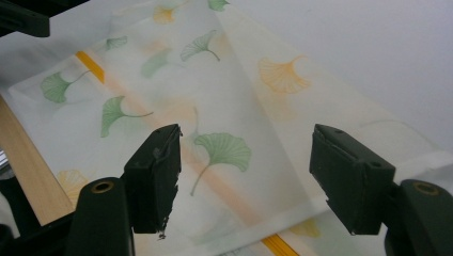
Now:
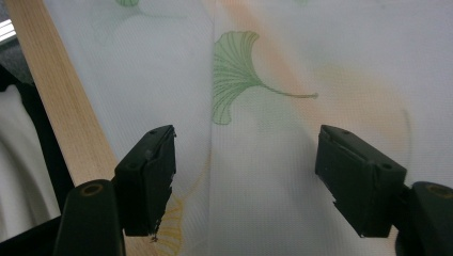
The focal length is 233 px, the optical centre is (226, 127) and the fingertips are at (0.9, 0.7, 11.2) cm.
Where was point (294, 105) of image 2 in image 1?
[142, 119]
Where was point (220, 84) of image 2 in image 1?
[104, 121]
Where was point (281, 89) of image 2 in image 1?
[135, 114]
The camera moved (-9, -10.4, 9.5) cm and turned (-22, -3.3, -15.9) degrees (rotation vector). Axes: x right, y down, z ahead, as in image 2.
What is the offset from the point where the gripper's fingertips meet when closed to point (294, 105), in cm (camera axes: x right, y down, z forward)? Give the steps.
Same point in image 1: (142, 119)
Lens distortion: small
With the camera's turn undone = (142, 119) rotated by (22, 3.3, 15.9) degrees = (167, 1)
Disparity in x = 167 - 294 = -127 px
Pixels from centre = 167 - 226 = -59 px
Depth = (focal length * move right - pixels from centre * move ahead) / disparity = (233 * (-9) - (-59) * 9.5) / (-127) = (-2097 - (-560.5)) / (-127) = -1536.5 / (-127) = 12.1 cm
Right of the camera = (x - centre x) * depth / focal length = (294 - 226) * 12.1 / 233 = 3.5 cm
Down from the camera = (y - centre y) * depth / focal length = (105 - 127) * 12.1 / 233 = -1.1 cm
Offset = (right, down, depth) - fingertips = (3.5, -1.1, 12.1) - (0.9, 0.7, 11.2) = (2.6, -1.8, 0.9) cm
Is that point where the fingertips would close? maybe
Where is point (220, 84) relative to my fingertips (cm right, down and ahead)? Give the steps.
Same point in image 1: (104, 121)
Lens distortion: small
With the camera's turn undone = (104, 121) rotated by (22, 3.3, 15.9) degrees = (127, -8)
Disparity in x = 127 - 220 = -93 px
Pixels from centre = 127 - 226 = -99 px
Depth = (focal length * move right - pixels from centre * move ahead) / disparity = (233 * (-9) - (-99) * 9.5) / (-93) = (-2097 - (-940.5)) / (-93) = -1156.5 / (-93) = 12.4 cm
Right of the camera = (x - centre x) * depth / focal length = (220 - 226) * 12.4 / 233 = -0.3 cm
Down from the camera = (y - centre y) * depth / focal length = (84 - 127) * 12.4 / 233 = -2.3 cm
Offset = (right, down, depth) - fingertips = (-0.3, -2.3, 12.4) - (0.9, 0.7, 11.2) = (-1.2, -3.0, 1.2) cm
Is that point where the fingertips would close? no
